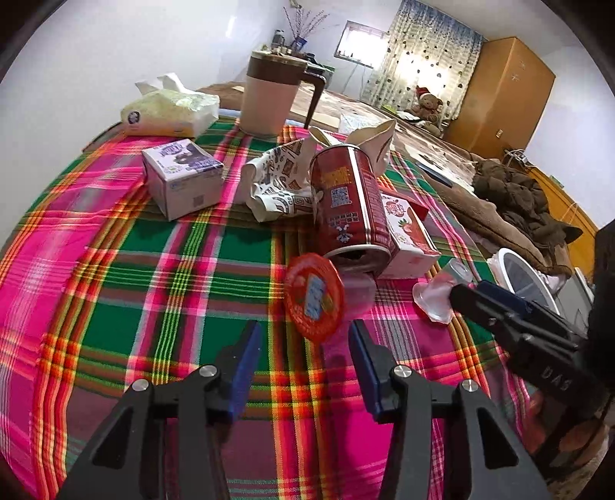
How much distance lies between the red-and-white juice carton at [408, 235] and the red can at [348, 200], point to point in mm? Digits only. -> 68
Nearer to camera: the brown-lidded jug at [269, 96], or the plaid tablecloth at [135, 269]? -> plaid tablecloth
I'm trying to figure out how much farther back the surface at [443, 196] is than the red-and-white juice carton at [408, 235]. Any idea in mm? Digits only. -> 384
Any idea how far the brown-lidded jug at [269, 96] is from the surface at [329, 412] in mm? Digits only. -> 354
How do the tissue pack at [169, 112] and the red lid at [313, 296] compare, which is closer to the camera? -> red lid
